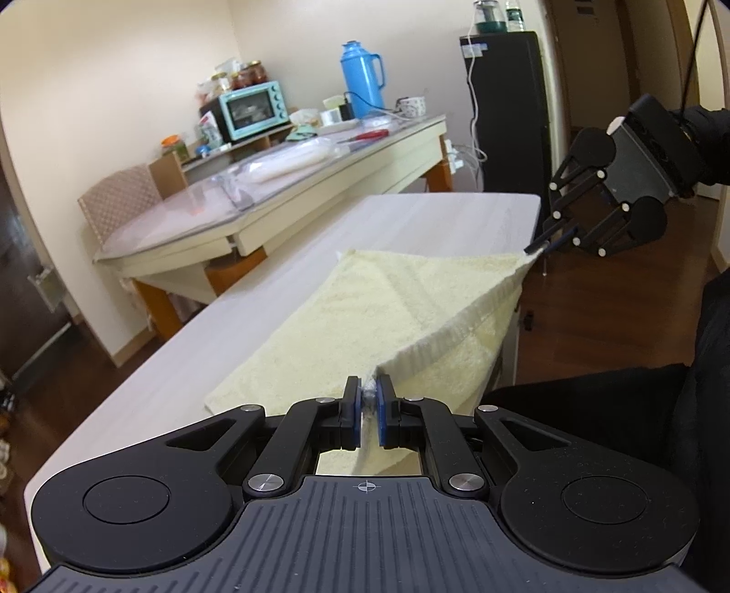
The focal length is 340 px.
Prompt: In the actual world, the spot at pixel (289,322) is how far from the spot at pixel (178,488)?
Response: ~307 millimeters

Prompt: Relative to the camera, is the spot at pixel (178,488) farther off than the spot at pixel (626,381)? (yes/no)
Response: no

Prompt: Give the depth of the spot at pixel (320,83) relative to the camera.
Response: ~1593 millimeters

Prompt: What's the z-distance of the spot at pixel (424,34) from the camera?
Response: ~1169 millimeters

Prompt: In this picture, how far from the camera is the spot at pixel (234,217)?
Response: ~460 millimeters

Prompt: does the spot at pixel (299,339) sit further than 200 millimeters away from the lens
(yes/no)
Response: yes

